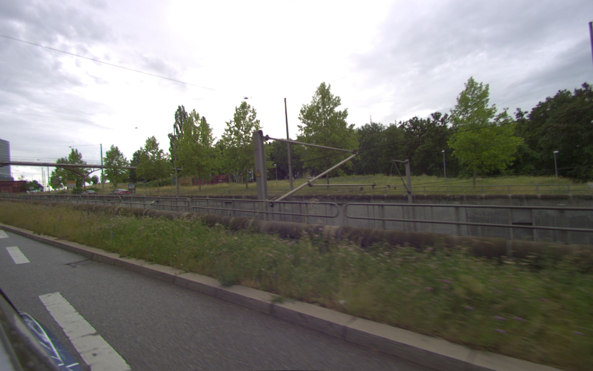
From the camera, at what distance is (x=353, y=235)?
63.2ft

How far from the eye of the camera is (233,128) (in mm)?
44936

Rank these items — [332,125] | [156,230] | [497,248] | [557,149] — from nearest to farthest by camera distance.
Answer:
[156,230] < [497,248] < [332,125] < [557,149]

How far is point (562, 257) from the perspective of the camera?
540 inches

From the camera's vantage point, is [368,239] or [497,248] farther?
[368,239]

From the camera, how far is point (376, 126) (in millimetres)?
65336

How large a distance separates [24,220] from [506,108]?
110ft

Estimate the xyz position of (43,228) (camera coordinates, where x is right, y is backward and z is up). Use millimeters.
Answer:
(-8355, -10368, -1442)

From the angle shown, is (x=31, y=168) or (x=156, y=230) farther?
(x=31, y=168)

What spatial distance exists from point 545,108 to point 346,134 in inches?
1271

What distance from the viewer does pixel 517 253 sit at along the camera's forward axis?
48.6 feet

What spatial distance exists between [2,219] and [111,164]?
65760 mm

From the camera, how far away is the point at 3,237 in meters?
11.1

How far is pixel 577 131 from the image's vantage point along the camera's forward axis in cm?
3949

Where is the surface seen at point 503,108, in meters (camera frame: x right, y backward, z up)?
(18.09, -26.39, 6.32)

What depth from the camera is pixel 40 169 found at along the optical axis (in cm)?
7521

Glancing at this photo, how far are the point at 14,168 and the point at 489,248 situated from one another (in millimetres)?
93906

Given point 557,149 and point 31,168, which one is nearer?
point 557,149

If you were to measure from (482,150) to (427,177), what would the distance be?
19177 millimetres

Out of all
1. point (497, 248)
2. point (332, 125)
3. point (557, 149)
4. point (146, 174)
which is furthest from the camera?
point (146, 174)

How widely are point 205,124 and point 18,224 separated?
4476 centimetres

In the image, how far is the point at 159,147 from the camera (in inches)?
2456

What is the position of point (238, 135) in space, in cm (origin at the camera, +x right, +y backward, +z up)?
(-752, -4357, 673)
